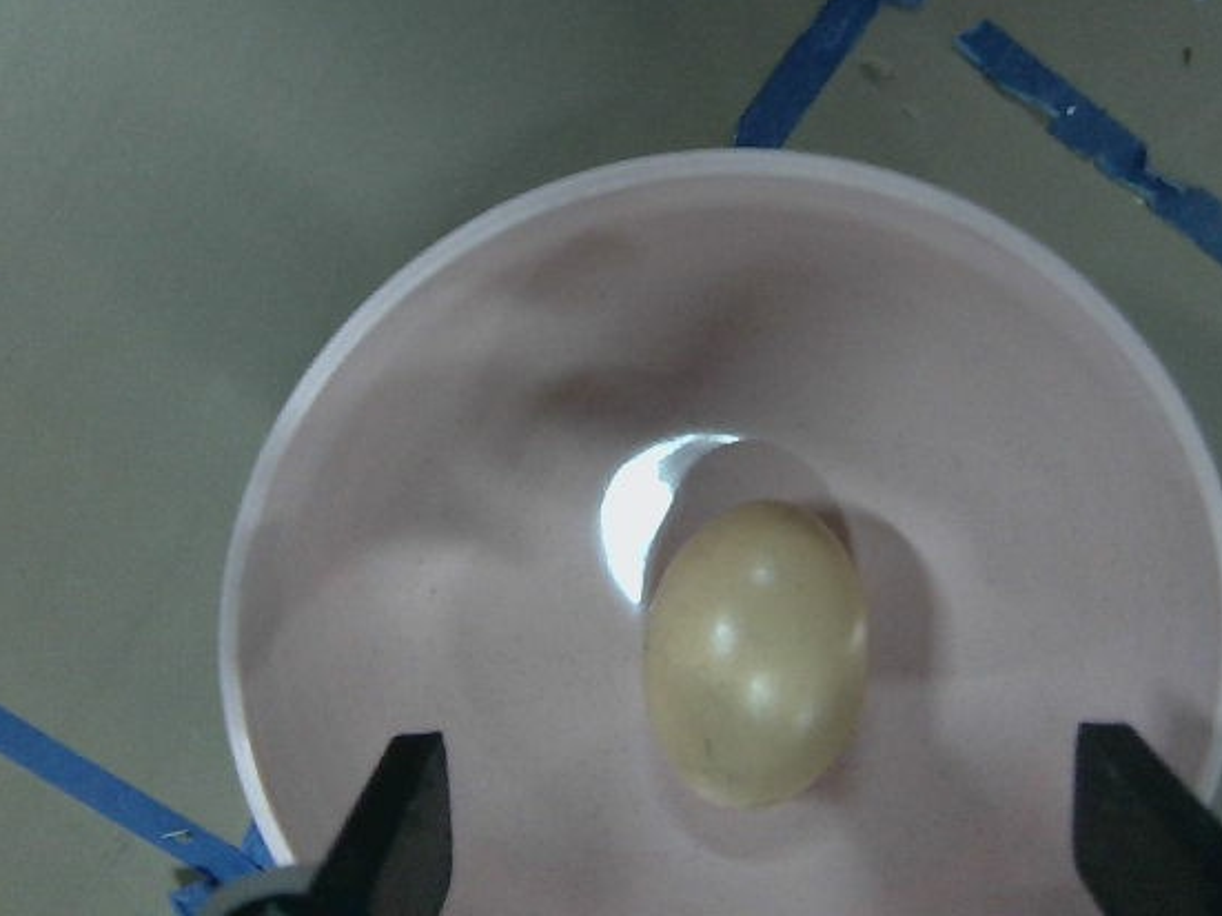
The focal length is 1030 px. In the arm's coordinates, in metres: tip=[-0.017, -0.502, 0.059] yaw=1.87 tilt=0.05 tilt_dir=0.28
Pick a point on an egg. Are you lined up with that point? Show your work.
Egg: at (752, 644)
Going straight down, the gripper lands at: (744, 695)
Gap right in the image ~ 0.002 m
Gap up in the image ~ 0.009 m
Image right, in the arm's axes = (cos(yaw), sin(yaw)) = (cos(1.87), sin(1.87)) = (-0.295, 0.956)
Image up, in the arm's axes = (-sin(yaw), cos(yaw)) = (-0.956, -0.295)
Move = gap right * image right + gap up * image up = 0.002 * (-0.295, 0.956) + 0.009 * (-0.956, -0.295) = (-0.009, -0.001) m
Target = tip + move = (-0.017, -0.502) + (-0.009, -0.001) = (-0.026, -0.503) m
Distance to move = sqrt((-0.009)**2 + (-0.001)**2) = 0.009 m
Lined up (within 0.02 m)? 0.009 < 0.02, so yes
